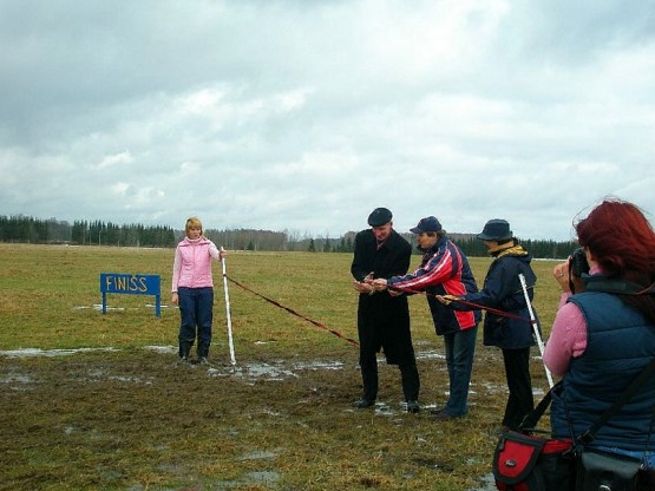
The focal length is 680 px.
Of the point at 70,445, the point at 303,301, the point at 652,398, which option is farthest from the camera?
the point at 303,301

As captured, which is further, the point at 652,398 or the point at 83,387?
the point at 83,387

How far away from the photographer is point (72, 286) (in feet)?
86.0

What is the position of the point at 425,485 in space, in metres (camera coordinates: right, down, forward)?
(0.75, 1.84, 5.22)

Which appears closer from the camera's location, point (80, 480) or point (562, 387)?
point (562, 387)

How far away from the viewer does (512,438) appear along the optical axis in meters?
3.08

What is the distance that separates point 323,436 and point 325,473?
3.68 feet

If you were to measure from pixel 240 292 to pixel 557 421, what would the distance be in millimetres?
23083

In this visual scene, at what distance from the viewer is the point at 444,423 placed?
713cm

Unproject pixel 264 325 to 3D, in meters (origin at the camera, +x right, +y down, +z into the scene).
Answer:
(-1.48, 1.89, 16.11)

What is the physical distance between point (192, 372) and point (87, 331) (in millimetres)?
5421

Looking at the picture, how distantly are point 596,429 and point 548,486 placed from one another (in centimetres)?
34

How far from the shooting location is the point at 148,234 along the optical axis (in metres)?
28.4

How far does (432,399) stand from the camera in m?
8.39

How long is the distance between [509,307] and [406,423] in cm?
167

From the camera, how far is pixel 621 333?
273 centimetres

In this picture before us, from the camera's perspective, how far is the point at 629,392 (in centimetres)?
275

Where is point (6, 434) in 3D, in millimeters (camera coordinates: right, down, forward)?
(-3076, 1816, 6477)

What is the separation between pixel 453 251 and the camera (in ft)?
23.1

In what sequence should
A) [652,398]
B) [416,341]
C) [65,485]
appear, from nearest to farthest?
1. [652,398]
2. [65,485]
3. [416,341]

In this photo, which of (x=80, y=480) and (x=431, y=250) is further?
(x=431, y=250)

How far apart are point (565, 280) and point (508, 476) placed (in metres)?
1.02

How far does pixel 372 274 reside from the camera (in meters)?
7.67
